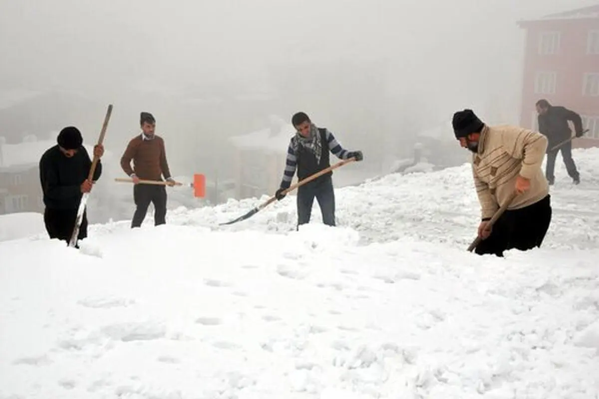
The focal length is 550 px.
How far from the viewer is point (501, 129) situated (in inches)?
191

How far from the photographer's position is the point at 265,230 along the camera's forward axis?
9.41 m

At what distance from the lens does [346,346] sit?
3.14 metres

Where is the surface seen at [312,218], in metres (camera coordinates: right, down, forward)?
(0.24, 0.35, 9.95)

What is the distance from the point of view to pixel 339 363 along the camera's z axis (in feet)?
9.65

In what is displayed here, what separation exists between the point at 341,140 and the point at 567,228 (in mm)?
34858

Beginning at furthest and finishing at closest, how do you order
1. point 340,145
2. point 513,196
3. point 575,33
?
1. point 575,33
2. point 340,145
3. point 513,196

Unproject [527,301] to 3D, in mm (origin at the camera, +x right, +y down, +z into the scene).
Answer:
(1606, 720, 3904)

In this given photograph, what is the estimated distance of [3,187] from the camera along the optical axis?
30547 millimetres

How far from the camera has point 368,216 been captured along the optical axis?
10109 mm

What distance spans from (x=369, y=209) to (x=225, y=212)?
288 centimetres

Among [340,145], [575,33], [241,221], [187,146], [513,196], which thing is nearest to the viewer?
[513,196]

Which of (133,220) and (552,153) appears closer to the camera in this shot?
(133,220)

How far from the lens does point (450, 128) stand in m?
41.2

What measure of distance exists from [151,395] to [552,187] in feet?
34.7

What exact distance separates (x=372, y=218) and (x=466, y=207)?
1.92 metres

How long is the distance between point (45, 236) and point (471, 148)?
4992 mm

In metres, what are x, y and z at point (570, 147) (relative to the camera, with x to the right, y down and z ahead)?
(5.46, -1.04, 11.17)

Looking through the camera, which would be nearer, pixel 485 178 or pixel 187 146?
pixel 485 178

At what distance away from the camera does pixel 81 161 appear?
5871mm

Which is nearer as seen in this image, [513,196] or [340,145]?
[513,196]

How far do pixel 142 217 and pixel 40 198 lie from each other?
27002 millimetres

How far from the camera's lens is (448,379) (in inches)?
111
